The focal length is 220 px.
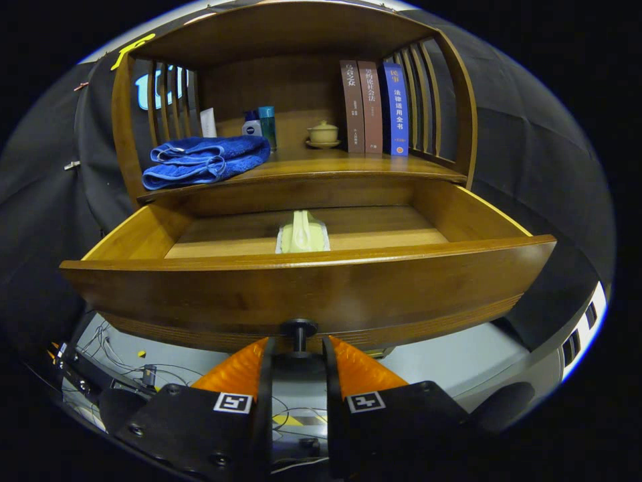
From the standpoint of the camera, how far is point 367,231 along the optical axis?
1.185ft

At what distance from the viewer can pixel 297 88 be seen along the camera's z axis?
45.2 centimetres

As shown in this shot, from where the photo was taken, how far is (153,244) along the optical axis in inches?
10.97

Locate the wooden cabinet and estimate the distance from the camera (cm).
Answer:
(296, 100), 47.6 cm

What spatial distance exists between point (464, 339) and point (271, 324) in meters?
1.088

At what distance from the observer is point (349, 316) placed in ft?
0.466

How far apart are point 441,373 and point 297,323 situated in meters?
0.948

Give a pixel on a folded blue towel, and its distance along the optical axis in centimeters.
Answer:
(202, 161), 26.4 centimeters

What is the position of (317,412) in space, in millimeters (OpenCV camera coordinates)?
(11, 705, 552)

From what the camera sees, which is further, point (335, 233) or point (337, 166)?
point (335, 233)

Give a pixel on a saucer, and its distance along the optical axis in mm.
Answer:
[323,144], 473 mm

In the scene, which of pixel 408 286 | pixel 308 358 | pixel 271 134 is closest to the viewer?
pixel 308 358

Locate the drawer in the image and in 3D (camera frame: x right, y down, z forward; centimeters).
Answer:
(309,284), at (-0.6, 2.9, 12.5)

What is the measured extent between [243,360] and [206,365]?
1.075m

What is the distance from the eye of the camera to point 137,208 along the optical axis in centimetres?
26.1

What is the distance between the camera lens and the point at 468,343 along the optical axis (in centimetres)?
75.9

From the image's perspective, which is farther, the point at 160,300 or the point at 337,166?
the point at 337,166

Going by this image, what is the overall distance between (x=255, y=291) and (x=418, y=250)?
0.105 meters

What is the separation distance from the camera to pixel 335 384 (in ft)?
0.261

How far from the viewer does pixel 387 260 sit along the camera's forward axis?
0.396 feet

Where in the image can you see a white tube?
(208,122)

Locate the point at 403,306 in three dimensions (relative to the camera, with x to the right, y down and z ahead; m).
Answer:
(0.060, 0.053, 0.142)
